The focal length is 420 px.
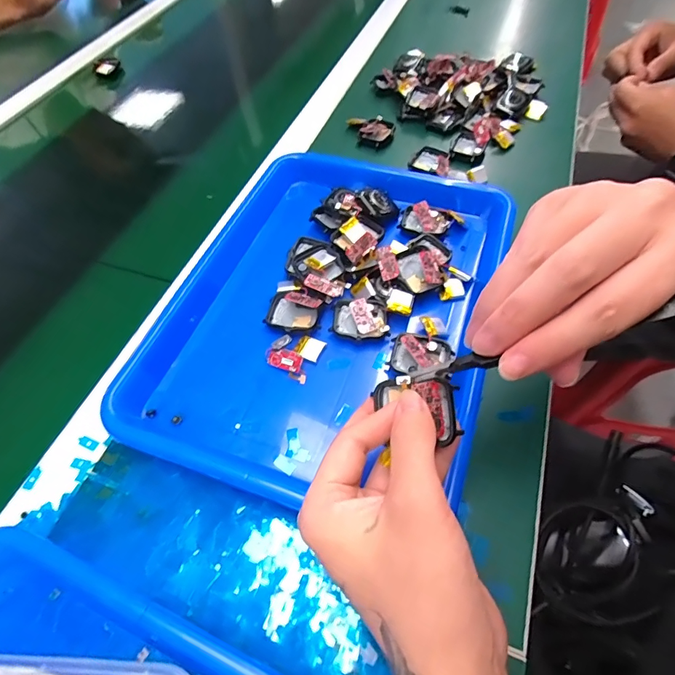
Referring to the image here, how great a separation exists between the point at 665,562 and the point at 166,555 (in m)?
0.415

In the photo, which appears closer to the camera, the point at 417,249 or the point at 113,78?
the point at 417,249

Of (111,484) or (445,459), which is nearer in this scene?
(445,459)

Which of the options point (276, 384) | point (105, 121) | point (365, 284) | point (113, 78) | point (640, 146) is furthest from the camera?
point (105, 121)

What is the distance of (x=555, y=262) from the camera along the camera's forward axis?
173 millimetres

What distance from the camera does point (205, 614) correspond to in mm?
245

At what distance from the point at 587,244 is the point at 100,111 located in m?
1.268

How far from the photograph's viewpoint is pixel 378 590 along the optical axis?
0.535 feet

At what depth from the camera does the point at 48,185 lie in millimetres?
1134

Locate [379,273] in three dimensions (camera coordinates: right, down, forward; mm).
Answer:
(36, -55, 357)

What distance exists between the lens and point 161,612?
228 mm

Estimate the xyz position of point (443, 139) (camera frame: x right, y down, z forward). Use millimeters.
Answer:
(125, -235, 494)

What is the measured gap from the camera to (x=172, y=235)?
4.517ft

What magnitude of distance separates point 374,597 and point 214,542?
141mm

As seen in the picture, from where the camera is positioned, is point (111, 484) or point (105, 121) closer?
point (111, 484)

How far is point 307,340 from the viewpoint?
1.100ft

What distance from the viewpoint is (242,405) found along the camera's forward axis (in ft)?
1.030

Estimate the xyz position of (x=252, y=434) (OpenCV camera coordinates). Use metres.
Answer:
(-0.061, 0.070, 0.299)

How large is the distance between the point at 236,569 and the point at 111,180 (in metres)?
1.268

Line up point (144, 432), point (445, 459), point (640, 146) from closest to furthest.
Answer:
point (445, 459) < point (144, 432) < point (640, 146)

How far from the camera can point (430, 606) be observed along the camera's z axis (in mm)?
155

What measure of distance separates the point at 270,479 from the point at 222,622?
83 mm

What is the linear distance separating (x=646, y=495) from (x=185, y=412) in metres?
0.450
